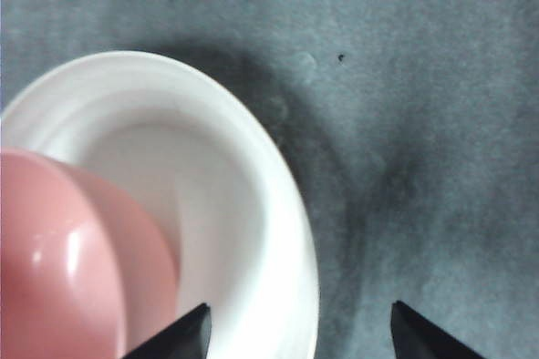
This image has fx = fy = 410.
Give the horizontal offset in the image from the fingertips to the bowl at column 89, row 271. Report lengths in cm. Just the number. Count left as positive.
11

Fingertips: closer than 6 centimeters to the white plate at column 140, row 118? Answer yes or no.
No.

camera to the bowl at column 89, row 271 distance pls
Report lengths in cm. Just the number.
21

